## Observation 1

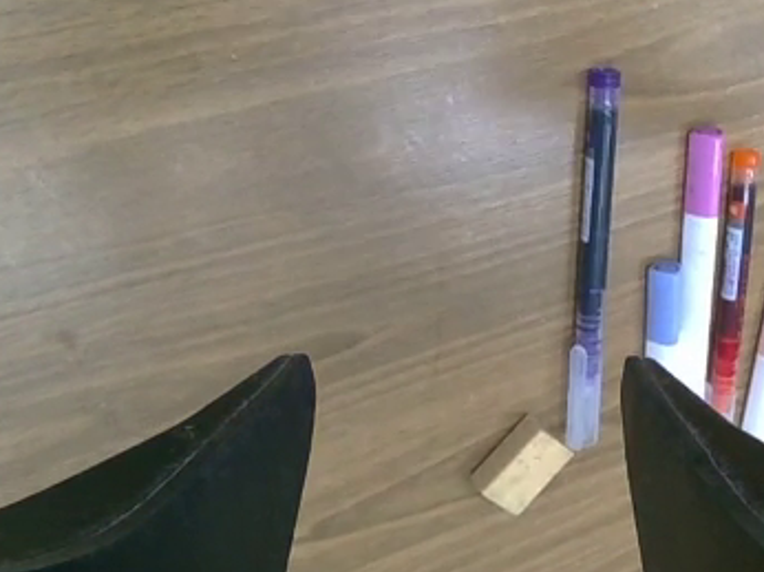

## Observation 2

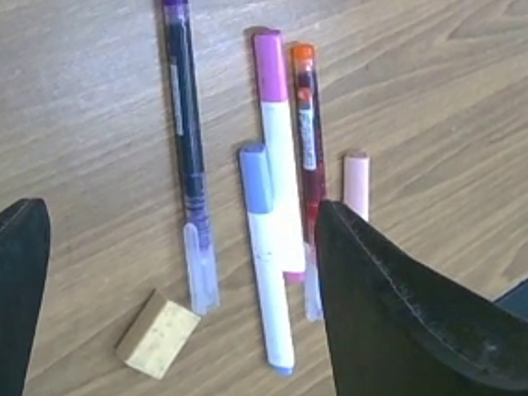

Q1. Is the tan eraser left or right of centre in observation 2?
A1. left

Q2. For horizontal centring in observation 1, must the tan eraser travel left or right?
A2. left

